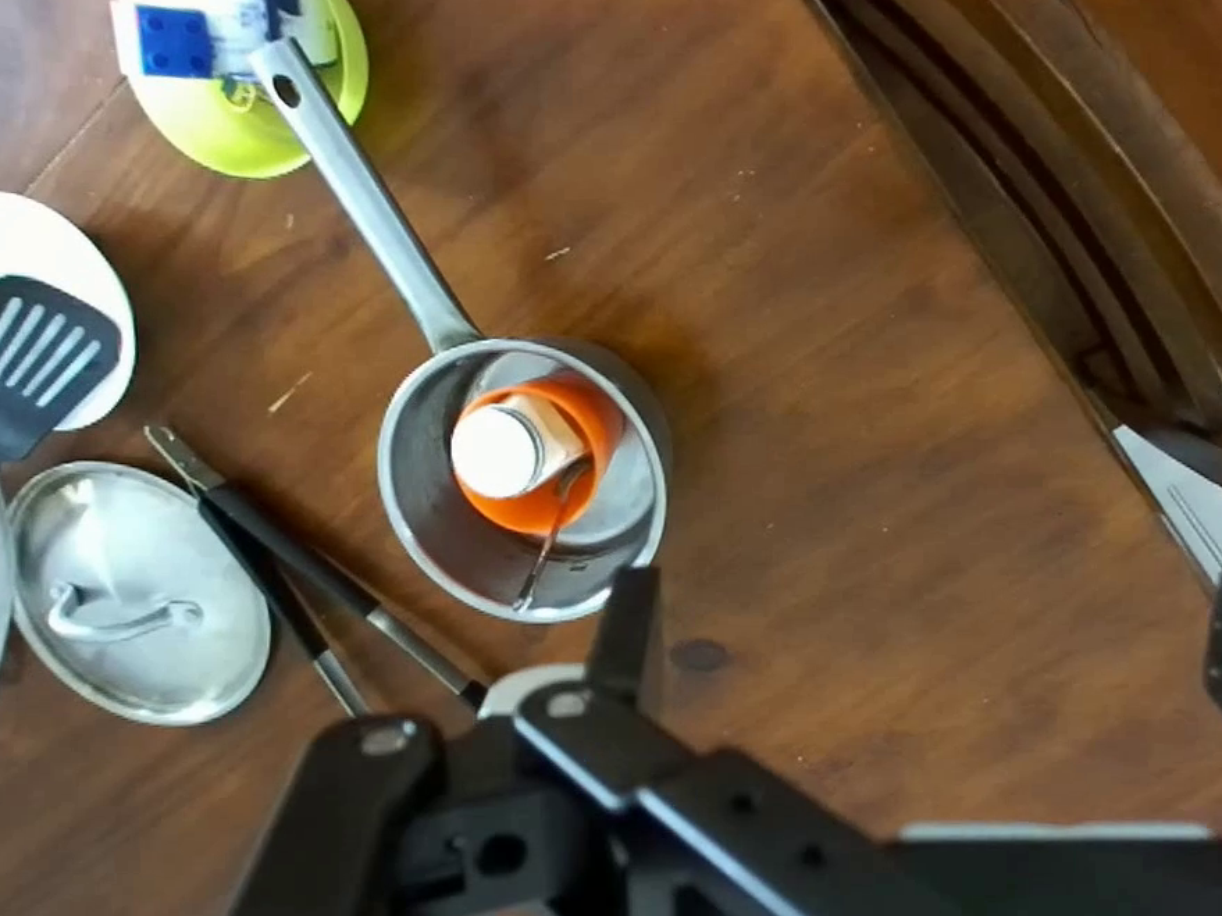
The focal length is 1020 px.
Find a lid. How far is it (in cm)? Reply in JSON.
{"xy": [134, 665], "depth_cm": 70.3}
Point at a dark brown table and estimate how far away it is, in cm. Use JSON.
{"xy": [822, 471], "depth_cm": 58.4}
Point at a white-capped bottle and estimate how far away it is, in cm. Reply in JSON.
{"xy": [497, 455], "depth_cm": 48.0}
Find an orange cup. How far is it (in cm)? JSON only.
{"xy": [599, 423], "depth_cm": 52.2}
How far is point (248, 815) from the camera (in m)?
0.748
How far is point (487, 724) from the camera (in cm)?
12.1
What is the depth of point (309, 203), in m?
0.574
